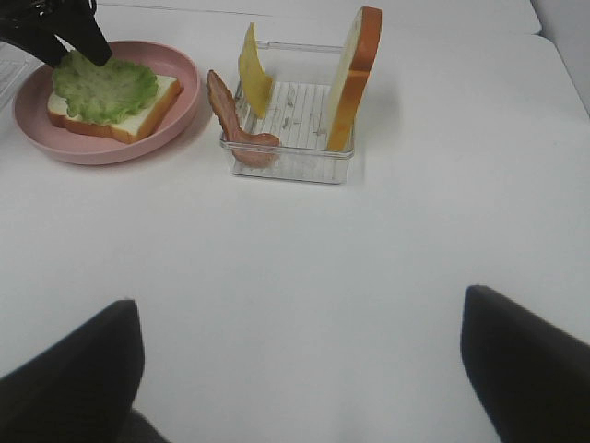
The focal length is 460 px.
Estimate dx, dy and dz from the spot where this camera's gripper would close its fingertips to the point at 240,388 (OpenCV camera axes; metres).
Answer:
(-0.041, 0.104, 0.223)

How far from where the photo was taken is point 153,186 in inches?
18.68

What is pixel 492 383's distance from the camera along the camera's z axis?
4.16 inches

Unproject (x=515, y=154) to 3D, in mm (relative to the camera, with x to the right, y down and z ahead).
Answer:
(241, -55, 508)

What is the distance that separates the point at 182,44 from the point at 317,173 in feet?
1.031

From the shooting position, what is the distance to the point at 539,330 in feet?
0.304

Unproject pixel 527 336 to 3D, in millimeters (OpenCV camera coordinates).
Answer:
(45, 26, 91)

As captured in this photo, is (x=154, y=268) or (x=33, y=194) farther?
(x=33, y=194)

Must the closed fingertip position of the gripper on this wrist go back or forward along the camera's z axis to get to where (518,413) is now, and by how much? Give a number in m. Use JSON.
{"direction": "back", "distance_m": 0.025}

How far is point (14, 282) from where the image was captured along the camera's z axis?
1.312 feet

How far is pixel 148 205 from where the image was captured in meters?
0.458

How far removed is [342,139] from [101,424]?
40.7 cm

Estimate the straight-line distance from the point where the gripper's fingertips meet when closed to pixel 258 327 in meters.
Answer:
0.265

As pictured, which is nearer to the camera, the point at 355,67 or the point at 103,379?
the point at 103,379

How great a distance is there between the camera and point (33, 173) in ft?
1.587

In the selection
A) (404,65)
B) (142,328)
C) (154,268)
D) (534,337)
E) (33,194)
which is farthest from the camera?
(404,65)

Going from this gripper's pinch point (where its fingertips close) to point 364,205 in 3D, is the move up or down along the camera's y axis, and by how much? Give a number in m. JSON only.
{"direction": "up", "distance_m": 0.031}

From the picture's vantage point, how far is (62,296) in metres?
0.392

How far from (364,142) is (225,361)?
284mm

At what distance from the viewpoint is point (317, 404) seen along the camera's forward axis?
33.6 cm

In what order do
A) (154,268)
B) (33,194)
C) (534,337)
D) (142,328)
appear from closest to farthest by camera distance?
(534,337) < (142,328) < (154,268) < (33,194)

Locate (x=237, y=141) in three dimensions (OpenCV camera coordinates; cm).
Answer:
(-5.7, -6.2, 45.7)

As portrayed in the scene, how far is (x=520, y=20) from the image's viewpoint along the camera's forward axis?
0.692 metres

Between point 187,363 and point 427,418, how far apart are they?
0.180m

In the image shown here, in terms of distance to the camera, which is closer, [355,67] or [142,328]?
[142,328]

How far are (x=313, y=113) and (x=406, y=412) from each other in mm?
343

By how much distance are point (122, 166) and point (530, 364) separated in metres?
0.468
